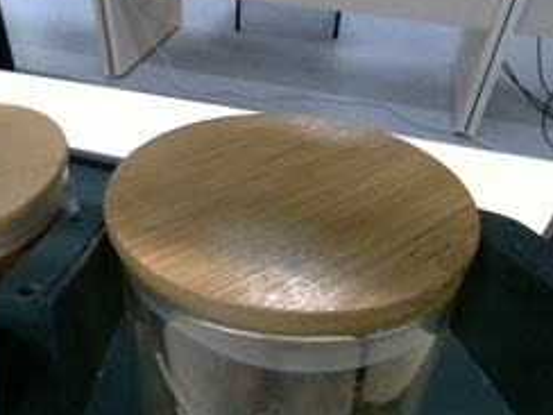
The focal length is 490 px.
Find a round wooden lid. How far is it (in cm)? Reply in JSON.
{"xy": [293, 227], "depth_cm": 6.8}
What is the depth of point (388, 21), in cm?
220.5
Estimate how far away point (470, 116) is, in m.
1.49
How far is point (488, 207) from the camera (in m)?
0.29
